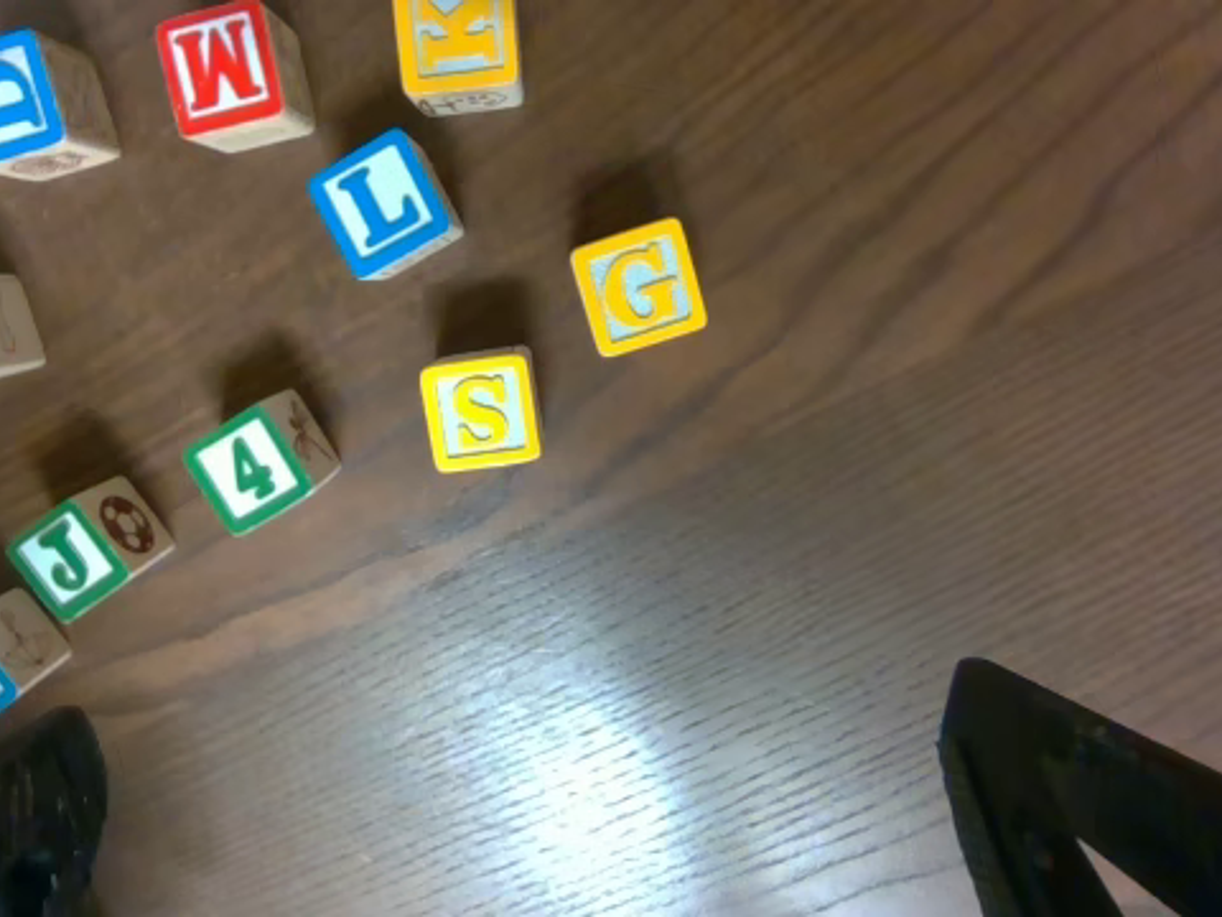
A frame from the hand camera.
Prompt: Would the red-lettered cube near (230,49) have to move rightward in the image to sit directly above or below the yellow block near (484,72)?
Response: yes

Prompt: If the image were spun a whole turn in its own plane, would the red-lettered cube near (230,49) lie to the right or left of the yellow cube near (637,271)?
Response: left

